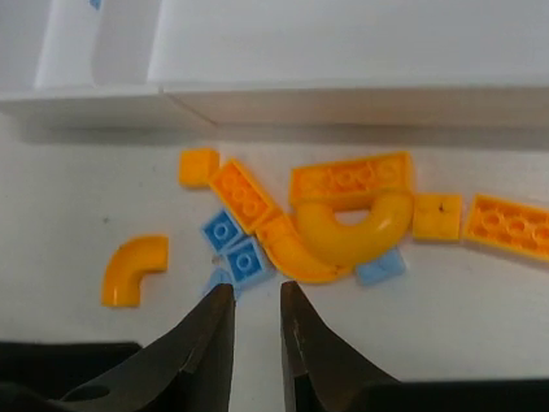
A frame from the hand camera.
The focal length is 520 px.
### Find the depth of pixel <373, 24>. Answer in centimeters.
roughly 21.2 centimeters

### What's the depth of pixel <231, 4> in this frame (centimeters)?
roughly 24.5 centimeters

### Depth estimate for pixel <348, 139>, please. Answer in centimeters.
roughly 21.0 centimeters

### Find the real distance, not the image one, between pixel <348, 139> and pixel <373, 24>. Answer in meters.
roughly 0.048 meters

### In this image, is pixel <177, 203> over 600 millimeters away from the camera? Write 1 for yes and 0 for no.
0

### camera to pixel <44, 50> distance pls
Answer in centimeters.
roughly 30.4 centimeters

